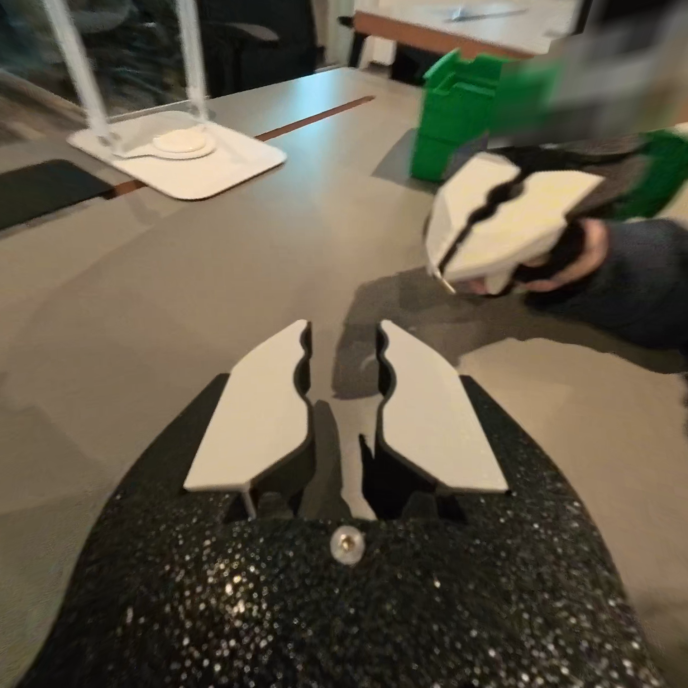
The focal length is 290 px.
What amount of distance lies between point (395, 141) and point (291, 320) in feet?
1.321

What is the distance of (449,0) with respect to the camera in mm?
2671

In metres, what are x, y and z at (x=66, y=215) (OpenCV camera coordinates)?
(-0.263, -0.122, 0.274)

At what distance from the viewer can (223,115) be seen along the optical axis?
453mm

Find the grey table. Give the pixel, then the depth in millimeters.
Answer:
(186, 297), 228 millimeters

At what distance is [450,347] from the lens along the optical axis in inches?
8.93

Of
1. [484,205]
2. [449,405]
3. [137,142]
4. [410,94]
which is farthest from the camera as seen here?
[410,94]

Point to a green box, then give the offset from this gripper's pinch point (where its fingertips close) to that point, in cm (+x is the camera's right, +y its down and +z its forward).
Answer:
[454,126], offset (12.7, -24.1, 18.8)

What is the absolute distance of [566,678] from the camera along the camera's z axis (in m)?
0.037

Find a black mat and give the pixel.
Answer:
[44,190]

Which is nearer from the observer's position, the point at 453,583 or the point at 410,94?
the point at 453,583

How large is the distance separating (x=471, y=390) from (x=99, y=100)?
0.437 m

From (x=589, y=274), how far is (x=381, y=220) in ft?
0.649

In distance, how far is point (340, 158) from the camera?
0.403 m

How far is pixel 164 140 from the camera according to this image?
1.172 feet

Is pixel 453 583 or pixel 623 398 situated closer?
pixel 453 583

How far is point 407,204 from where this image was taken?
1.146 feet

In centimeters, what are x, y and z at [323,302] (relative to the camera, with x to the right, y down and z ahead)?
(-1.7, -3.4, 24.1)

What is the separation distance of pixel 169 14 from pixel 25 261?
358.4cm

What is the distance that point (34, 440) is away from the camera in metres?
0.157
